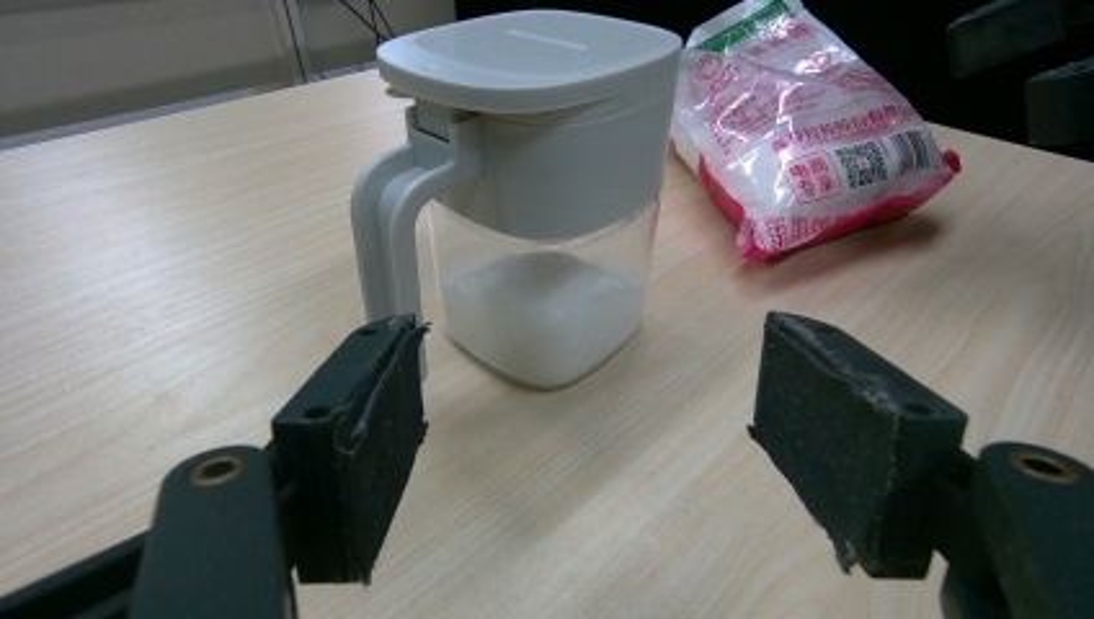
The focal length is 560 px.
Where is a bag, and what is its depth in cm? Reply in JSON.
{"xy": [803, 140], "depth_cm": 27.9}
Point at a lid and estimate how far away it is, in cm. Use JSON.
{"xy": [522, 60], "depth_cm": 15.4}
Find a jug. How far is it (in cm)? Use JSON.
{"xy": [532, 153], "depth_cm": 15.3}
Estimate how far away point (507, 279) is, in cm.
18.9
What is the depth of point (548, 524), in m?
0.171
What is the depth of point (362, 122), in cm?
43.6
